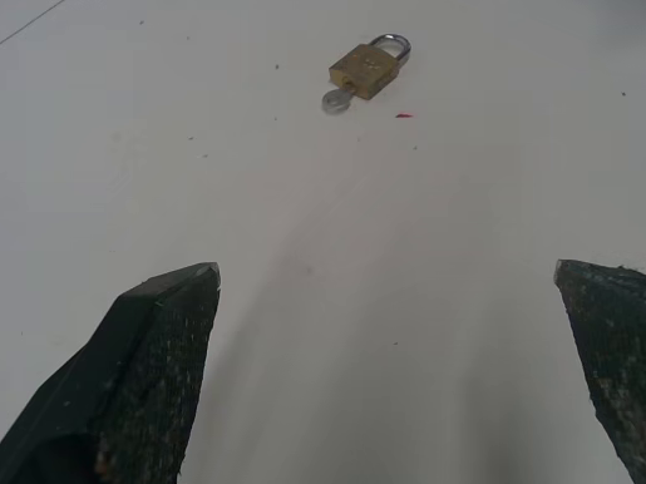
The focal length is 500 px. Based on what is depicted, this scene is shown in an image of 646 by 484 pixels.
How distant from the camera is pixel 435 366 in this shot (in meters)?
0.144

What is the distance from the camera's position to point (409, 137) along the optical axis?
0.199m

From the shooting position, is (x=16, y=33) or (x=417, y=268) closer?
(x=417, y=268)

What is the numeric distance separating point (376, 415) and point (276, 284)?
0.176ft

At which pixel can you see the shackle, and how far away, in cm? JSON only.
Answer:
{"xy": [394, 45], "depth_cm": 23.0}

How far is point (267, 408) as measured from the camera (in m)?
0.143

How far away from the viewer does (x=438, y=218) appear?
175mm

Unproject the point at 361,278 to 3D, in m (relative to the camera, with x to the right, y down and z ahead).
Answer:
(0.013, 0.012, 0.165)

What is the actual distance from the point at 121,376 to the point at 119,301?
16 mm

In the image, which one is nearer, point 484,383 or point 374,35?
point 484,383

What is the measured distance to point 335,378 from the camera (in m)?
0.147

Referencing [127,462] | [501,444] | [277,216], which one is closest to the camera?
[127,462]

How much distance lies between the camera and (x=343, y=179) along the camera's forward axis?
189 mm

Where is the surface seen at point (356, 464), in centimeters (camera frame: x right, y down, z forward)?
(0.9, 6.0, 13.3)

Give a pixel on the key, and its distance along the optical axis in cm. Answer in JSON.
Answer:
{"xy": [336, 102], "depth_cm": 21.4}

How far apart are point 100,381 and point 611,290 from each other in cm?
7.8

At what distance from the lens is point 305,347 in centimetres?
15.3

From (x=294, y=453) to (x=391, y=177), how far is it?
0.104 meters

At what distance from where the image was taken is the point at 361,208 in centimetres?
18.1
